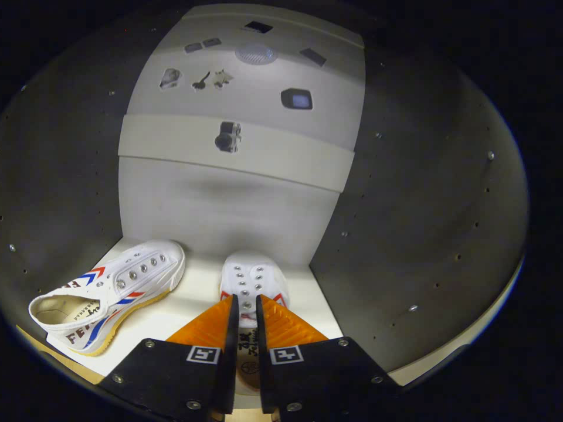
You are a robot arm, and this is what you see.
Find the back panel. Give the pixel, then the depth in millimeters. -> x=222, y=211, 263 mm
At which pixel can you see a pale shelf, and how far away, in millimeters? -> x=181, y=316, 157 mm
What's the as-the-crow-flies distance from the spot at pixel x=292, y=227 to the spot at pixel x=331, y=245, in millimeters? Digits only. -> 67
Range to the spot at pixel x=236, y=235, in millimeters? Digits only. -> 283
